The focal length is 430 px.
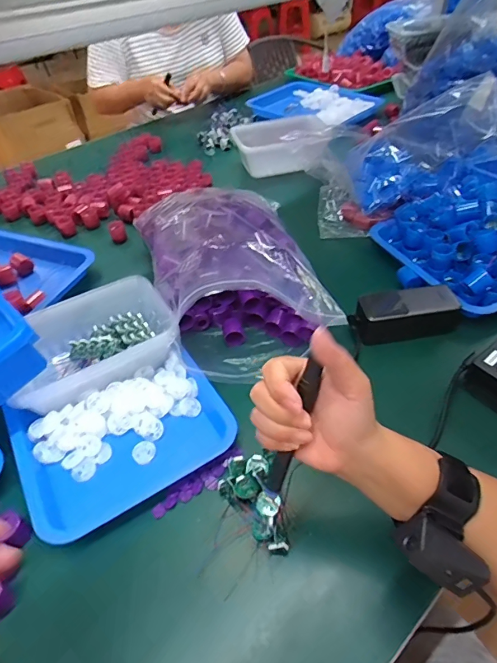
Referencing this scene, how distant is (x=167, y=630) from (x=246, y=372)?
1.062 feet

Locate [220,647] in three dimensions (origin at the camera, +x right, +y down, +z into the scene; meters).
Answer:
(-0.034, 0.380, 0.513)

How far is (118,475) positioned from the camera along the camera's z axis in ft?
1.568

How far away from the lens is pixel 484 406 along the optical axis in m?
0.518

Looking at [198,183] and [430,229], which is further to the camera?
[198,183]

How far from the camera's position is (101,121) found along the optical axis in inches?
100.08

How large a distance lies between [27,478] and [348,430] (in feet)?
1.148

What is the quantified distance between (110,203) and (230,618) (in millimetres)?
775

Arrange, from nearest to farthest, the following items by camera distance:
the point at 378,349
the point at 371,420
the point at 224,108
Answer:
the point at 371,420 < the point at 378,349 < the point at 224,108

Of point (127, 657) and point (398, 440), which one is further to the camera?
point (127, 657)

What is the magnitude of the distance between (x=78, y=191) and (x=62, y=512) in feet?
2.385

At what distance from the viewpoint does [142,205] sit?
0.893m

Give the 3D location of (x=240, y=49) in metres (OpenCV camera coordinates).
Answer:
(-0.027, -0.947, 1.439)

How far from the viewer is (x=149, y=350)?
1.847 feet

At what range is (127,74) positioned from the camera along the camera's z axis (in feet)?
4.428

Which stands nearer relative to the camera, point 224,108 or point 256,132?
point 256,132

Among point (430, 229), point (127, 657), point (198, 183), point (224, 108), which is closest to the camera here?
point (127, 657)

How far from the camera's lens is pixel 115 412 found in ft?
1.690

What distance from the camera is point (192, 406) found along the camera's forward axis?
0.530 meters

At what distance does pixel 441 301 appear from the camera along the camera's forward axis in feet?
1.901

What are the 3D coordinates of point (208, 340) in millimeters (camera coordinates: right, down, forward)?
(-58, 13, 626)

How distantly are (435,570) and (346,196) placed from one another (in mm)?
712

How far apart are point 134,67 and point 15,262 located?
920 millimetres
